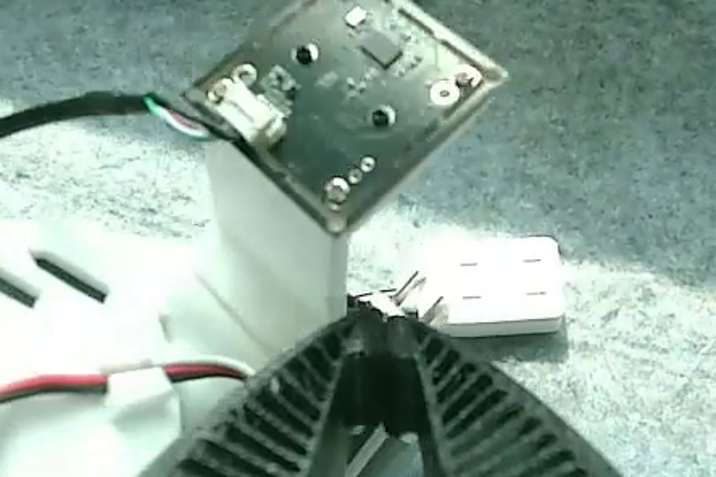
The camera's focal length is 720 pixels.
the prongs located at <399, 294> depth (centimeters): 25.6
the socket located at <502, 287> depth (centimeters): 25.0
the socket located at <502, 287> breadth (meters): 0.033
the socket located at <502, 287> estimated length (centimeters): 5.6
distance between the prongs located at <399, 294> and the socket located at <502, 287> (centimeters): 3.6
